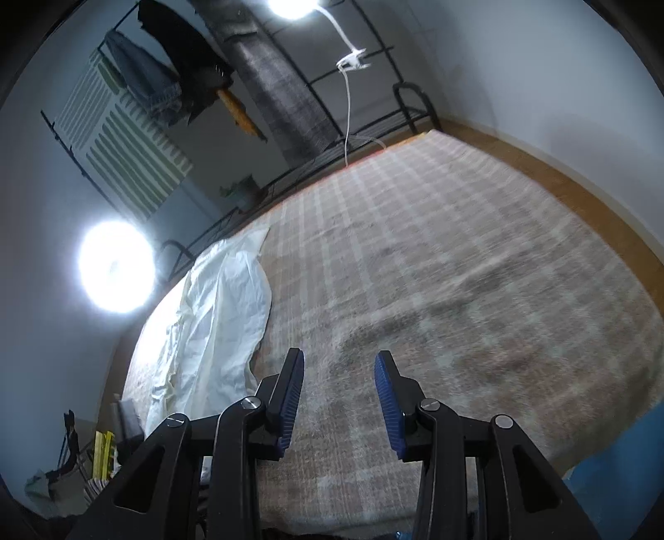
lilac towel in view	No.
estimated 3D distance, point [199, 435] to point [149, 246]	89.6 cm.
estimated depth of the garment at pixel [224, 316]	41.1 cm.
